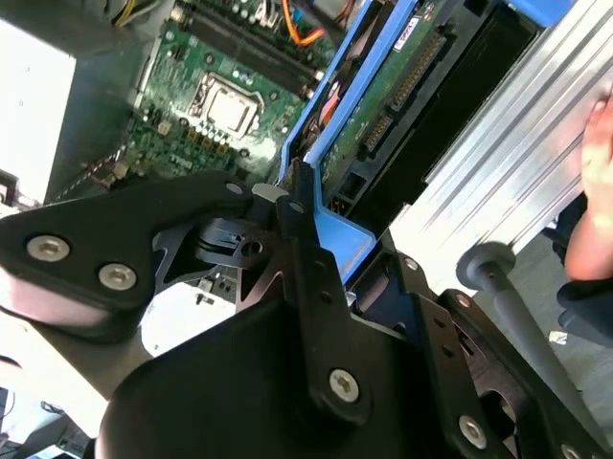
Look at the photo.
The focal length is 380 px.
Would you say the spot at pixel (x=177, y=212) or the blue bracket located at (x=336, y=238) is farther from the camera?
the blue bracket located at (x=336, y=238)
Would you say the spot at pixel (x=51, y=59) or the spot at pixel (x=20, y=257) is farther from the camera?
the spot at pixel (x=51, y=59)
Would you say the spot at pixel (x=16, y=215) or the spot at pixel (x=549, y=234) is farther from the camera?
the spot at pixel (x=549, y=234)
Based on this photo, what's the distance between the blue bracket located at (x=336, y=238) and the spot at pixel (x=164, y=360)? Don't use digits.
three inches
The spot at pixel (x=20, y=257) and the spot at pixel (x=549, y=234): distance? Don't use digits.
thirty-eight inches
